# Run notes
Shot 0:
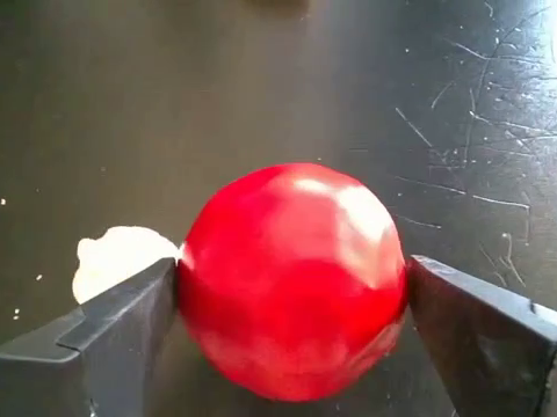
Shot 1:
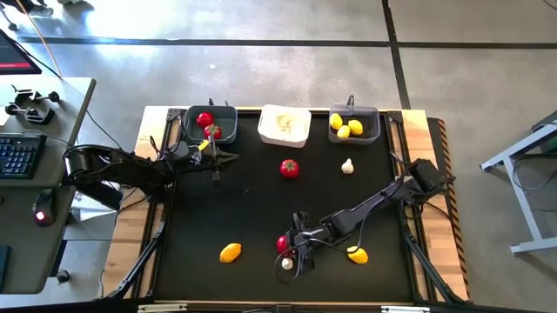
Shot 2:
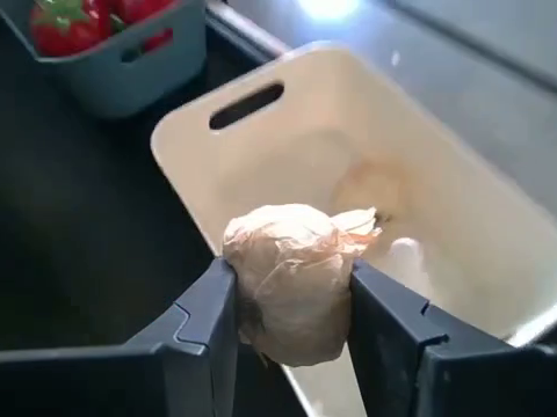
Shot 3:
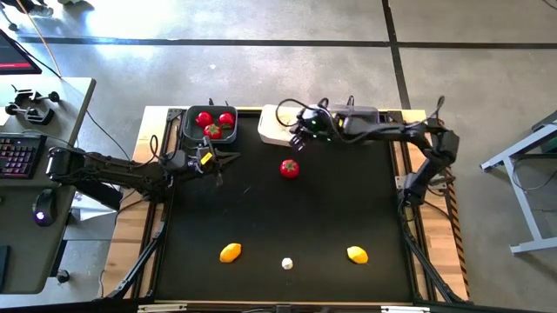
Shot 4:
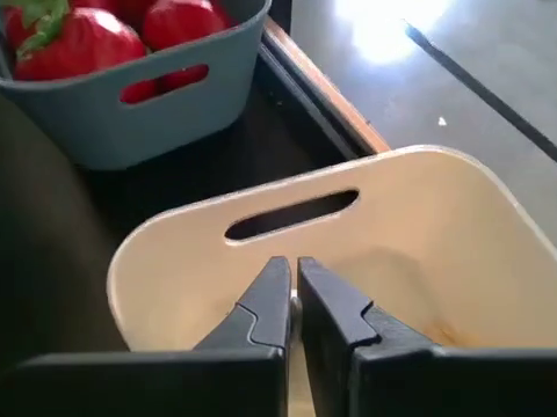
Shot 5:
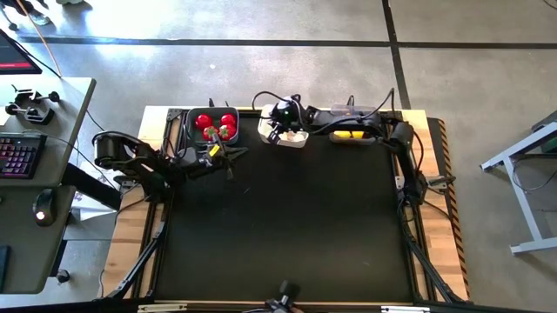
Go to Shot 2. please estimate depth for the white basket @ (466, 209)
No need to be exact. 21 centimeters
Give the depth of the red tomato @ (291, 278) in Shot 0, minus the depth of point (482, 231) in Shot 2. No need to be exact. -12 centimeters
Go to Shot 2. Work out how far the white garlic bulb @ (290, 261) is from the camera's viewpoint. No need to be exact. 9 centimeters
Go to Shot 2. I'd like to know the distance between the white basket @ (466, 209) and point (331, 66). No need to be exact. 12 centimeters
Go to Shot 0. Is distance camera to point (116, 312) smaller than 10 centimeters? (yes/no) yes
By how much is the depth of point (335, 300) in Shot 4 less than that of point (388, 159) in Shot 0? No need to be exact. 8 centimeters
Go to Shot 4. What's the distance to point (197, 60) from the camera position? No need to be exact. 18 centimeters
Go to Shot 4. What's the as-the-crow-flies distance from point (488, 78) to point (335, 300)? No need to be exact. 192 centimeters
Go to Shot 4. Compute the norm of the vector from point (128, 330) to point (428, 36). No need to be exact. 202 centimeters
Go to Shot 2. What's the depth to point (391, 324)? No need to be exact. 7 centimeters
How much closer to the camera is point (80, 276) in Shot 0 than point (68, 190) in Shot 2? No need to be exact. 15 centimeters
